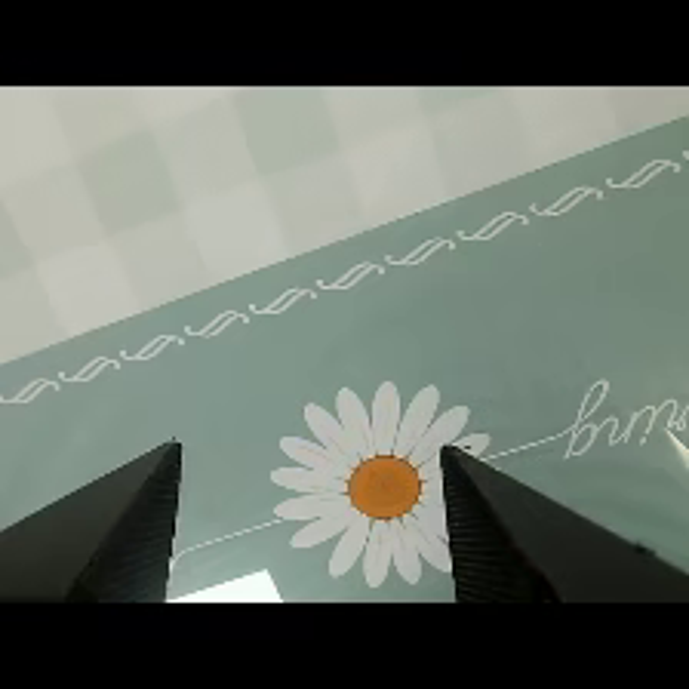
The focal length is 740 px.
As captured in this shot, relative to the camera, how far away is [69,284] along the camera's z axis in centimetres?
36.0

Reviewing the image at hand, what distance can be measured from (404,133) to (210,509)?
215 mm

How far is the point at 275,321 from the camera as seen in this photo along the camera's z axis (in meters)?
0.363

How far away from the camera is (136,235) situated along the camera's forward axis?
0.352m

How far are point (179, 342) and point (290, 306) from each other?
59 millimetres

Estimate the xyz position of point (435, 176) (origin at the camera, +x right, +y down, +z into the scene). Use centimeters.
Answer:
(5.3, -8.3, 34.0)

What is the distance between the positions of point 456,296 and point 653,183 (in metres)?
0.102

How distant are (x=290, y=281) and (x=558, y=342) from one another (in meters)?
0.134

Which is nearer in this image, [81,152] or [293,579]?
[81,152]

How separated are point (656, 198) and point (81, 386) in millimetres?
292

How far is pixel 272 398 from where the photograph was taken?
0.375m

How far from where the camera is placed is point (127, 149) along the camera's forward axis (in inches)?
13.35

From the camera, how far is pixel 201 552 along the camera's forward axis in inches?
15.89

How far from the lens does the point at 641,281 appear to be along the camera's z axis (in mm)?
351

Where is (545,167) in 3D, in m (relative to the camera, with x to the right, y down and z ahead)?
(0.103, -0.086, 0.337)

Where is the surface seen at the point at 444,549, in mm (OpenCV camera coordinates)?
(66, 104, 397)

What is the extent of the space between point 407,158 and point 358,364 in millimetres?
102

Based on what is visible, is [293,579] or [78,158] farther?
[293,579]

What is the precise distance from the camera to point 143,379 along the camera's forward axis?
37.4 centimetres

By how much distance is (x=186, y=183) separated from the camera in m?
0.344
